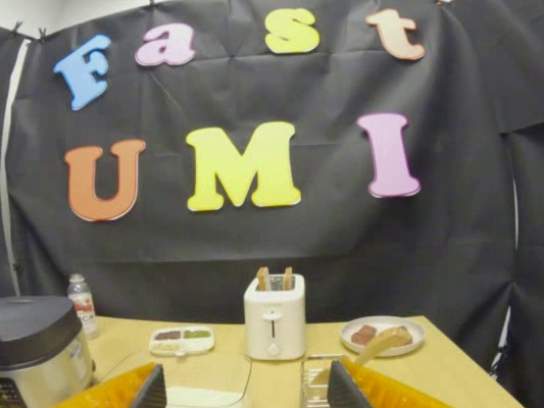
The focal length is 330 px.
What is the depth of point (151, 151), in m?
1.04
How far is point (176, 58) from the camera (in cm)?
101.5
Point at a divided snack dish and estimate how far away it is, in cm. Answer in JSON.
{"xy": [180, 340], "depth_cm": 77.4}
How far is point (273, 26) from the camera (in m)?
0.97
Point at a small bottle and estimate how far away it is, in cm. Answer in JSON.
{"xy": [83, 304], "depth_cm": 78.0}
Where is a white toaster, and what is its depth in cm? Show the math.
Pixel: (273, 330)
Edge pixels: (244, 315), (305, 315)
Size in pixels = 305 − 244 = 61 px
Physical size ≈ 12.8 cm
Depth = focal length × physical size ÷ size in pixels = 330 × 12.8 ÷ 61 = 69.2 cm
